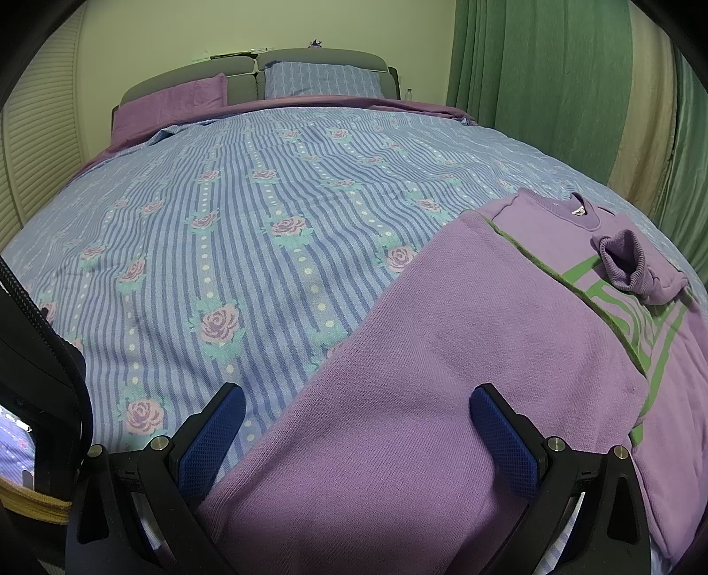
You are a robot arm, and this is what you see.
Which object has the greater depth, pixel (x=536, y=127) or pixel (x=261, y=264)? pixel (x=536, y=127)
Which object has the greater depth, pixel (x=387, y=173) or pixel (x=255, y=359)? pixel (x=387, y=173)
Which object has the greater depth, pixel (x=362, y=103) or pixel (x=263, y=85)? pixel (x=263, y=85)
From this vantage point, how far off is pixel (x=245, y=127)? 0.570 m
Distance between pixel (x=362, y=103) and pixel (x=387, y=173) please 0.971 m
